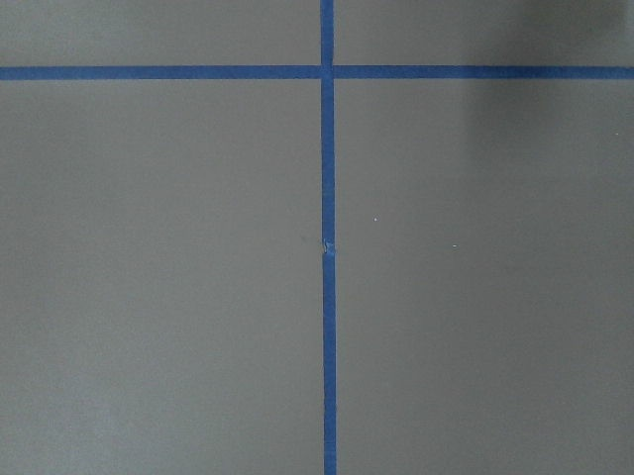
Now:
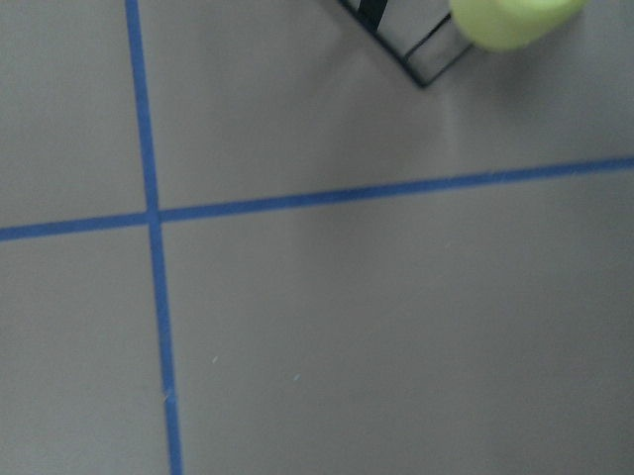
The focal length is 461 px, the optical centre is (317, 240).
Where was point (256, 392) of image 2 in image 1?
[411, 255]
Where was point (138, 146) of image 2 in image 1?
out of view
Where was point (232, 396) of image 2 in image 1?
[388, 257]
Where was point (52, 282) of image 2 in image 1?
[225, 126]
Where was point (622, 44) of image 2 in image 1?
out of view
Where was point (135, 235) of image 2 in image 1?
[307, 88]
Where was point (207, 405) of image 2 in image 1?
[363, 263]
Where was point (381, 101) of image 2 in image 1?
out of view
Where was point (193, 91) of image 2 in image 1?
out of view
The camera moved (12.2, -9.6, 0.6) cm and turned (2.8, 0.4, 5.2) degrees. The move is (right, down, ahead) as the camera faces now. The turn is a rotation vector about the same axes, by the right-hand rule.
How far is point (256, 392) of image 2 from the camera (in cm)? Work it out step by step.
Same point in image 1: (411, 255)
Lens distortion: small
With the camera's turn undone = (411, 255) rotated by (-2.8, -0.4, -5.2) degrees = (410, 269)
Disparity in x = 410 - 256 = 154 px
Pixels from centre = 410 - 317 = 93 px
Depth = (focal length * move right - pixels from centre * move ahead) / disparity = (461 * 12.2 - 93 * 0.6) / 154 = (5624.2 - 55.8) / 154 = 5568.4 / 154 = 36.2 cm
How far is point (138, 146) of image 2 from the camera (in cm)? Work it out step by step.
Same point in image 1: out of view, so can't triangulate
Depth ≈ 36.0 cm
